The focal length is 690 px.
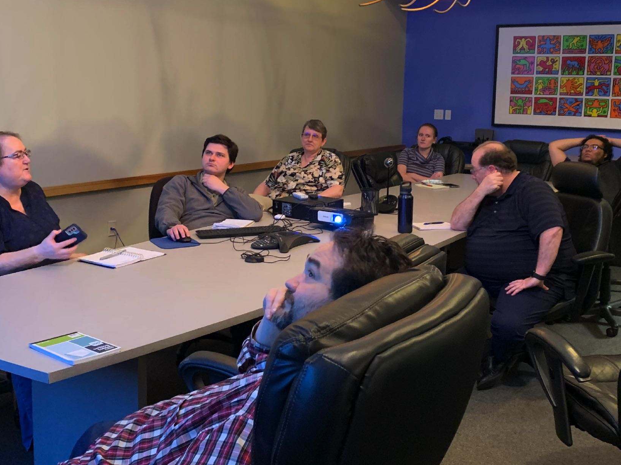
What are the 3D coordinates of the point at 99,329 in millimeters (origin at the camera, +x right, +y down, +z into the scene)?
(-616, 283, 2050)

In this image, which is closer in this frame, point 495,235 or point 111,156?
point 495,235

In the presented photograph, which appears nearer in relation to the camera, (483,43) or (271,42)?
(271,42)

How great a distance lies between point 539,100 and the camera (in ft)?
23.5

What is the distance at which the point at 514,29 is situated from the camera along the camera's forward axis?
23.6 feet

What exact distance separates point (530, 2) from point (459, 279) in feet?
21.8

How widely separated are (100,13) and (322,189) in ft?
5.95

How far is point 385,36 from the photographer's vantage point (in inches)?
295

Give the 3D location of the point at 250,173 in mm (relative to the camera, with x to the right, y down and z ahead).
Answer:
(-510, -503, 5889)

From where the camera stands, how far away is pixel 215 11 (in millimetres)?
5197

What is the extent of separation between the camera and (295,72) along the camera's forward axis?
610cm

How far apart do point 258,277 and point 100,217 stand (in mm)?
2333

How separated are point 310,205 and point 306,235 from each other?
0.40 metres

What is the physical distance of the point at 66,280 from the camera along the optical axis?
8.41 ft

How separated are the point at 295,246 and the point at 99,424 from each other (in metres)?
1.48

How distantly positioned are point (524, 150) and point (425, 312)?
18.5ft

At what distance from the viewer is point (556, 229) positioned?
10.6 ft

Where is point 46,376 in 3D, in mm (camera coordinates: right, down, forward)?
(-642, 350, 1715)

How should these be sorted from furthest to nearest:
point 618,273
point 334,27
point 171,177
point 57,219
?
1. point 334,27
2. point 618,273
3. point 171,177
4. point 57,219

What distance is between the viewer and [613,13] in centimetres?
668

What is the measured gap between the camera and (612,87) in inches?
265

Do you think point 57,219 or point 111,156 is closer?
point 57,219

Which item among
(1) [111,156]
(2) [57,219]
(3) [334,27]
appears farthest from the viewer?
(3) [334,27]
